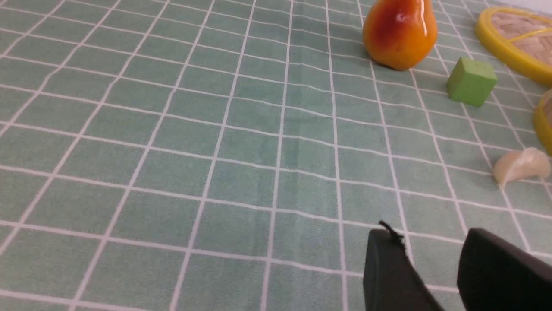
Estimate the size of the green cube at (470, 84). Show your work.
Physical span ≈ 4.4 cm
Edge pixels: (466, 103), (477, 61)
Span in pixels = √((477 - 466)² + (103 - 61)²) = 43 px
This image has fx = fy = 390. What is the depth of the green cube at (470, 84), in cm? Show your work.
Distance from the camera = focal length · physical span / span in pixels = 390 · 4.4 / 43 = 39.9 cm
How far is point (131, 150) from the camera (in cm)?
27.8
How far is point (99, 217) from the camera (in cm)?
23.3
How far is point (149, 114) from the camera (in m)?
0.309
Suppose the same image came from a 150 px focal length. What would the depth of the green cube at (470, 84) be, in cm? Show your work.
Distance from the camera = focal length · physical span / span in pixels = 150 · 4.4 / 43 = 15.3 cm
